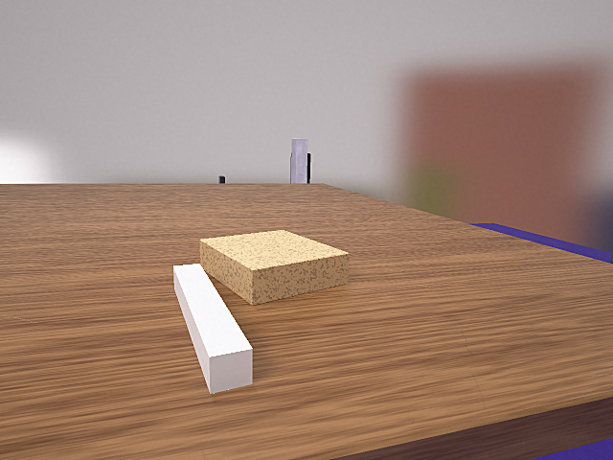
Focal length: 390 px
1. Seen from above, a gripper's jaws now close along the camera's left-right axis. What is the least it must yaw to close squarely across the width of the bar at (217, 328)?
25 deg
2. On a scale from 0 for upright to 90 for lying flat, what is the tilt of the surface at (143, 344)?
90 deg
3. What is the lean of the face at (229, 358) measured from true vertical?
1 deg
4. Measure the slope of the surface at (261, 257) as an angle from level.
0 deg
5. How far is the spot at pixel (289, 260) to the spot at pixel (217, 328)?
4.4 inches
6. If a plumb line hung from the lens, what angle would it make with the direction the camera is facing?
78 deg
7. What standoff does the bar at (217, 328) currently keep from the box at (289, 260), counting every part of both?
0.7 inches
